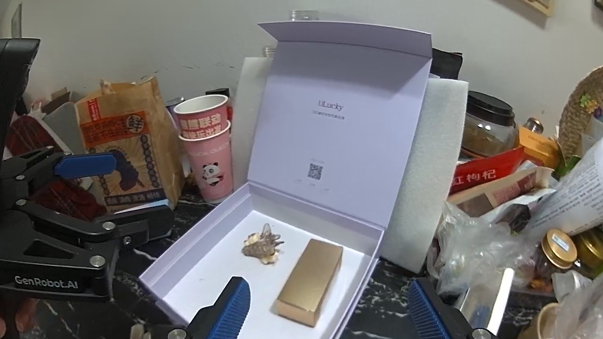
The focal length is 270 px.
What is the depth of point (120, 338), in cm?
23.4
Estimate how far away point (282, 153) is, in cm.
36.8
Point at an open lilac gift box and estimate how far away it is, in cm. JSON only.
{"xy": [342, 162], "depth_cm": 33.5}
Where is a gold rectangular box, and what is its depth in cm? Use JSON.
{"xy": [310, 282], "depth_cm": 28.8}
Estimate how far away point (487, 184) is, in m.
0.269
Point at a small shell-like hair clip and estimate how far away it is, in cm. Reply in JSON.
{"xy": [262, 245], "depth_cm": 33.9}
